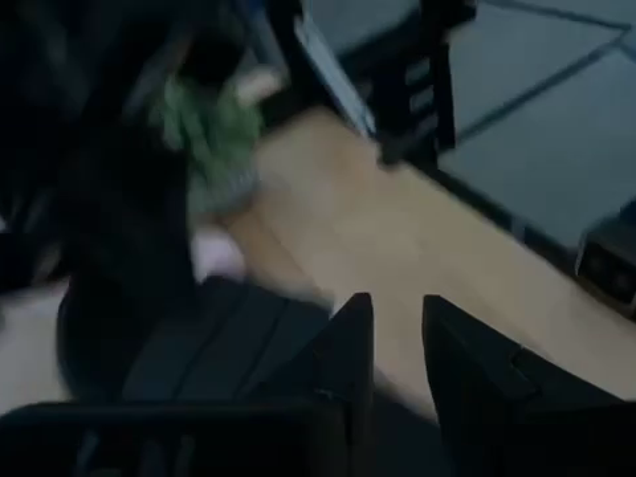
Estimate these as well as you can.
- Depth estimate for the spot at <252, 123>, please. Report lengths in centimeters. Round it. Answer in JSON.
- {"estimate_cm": 45}
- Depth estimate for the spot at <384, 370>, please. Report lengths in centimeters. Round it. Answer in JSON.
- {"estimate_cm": 30}
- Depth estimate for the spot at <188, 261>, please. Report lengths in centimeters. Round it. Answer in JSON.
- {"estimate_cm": 21}
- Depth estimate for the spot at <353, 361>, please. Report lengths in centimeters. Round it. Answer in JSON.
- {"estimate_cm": 7}
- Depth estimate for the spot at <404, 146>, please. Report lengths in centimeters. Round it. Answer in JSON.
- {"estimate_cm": 47}
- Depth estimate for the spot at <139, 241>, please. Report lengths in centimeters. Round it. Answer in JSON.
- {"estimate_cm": 20}
